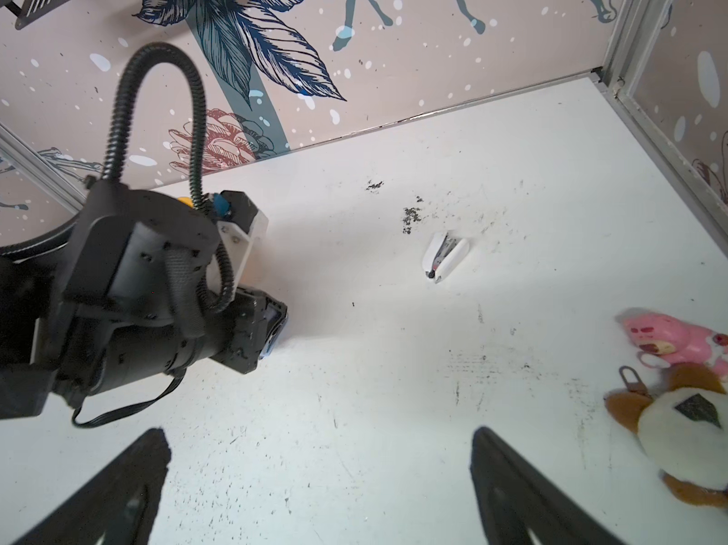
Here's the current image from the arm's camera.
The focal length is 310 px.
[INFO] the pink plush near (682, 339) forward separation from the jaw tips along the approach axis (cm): 13
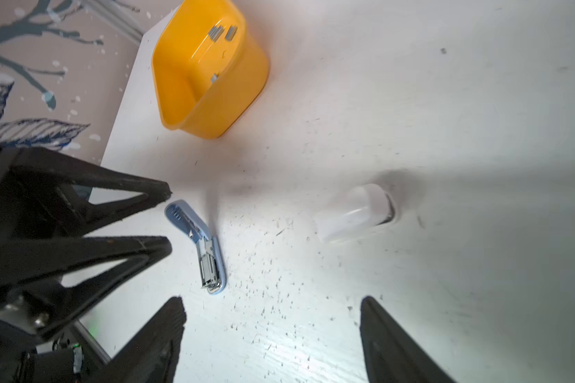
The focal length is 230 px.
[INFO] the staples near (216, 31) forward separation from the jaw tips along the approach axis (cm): 42
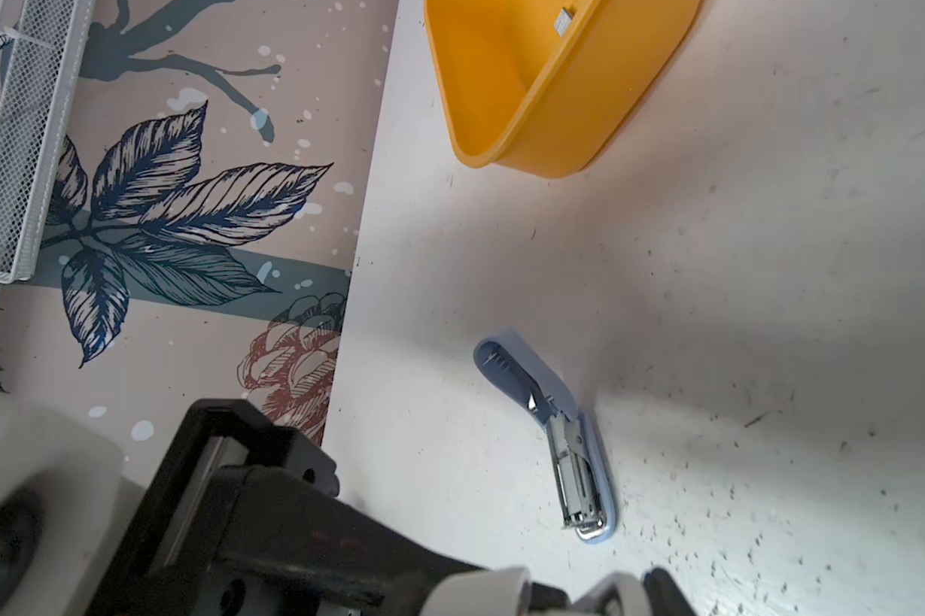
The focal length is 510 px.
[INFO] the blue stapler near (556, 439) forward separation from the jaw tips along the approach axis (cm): 14
